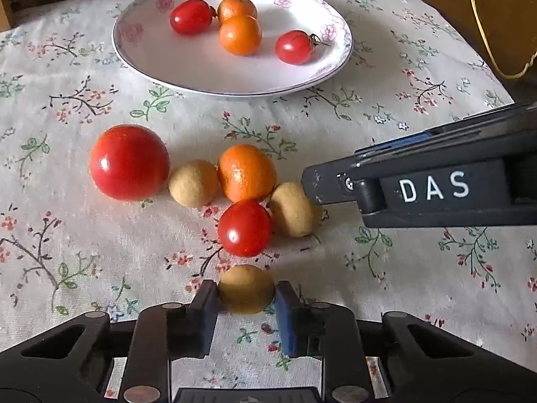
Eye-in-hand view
<question>If you spun the picture half a turn, which of the cherry tomato @ (245,228) or the big red tomato @ (129,162) would sit higher in the frame?
a. the cherry tomato b. the big red tomato</question>
<answer>a.</answer>
<question>To slide the cherry tomato @ (245,228) horizontally in the image until it touches the big red tomato @ (129,162), which way does the cherry tomato @ (245,228) move, right or left?
a. right b. left</question>
<answer>b.</answer>
<question>Which word wrongly describes where the big red tomato @ (129,162) is relative to the cherry tomato @ (245,228), left or right?
a. left b. right</question>
<answer>b.</answer>
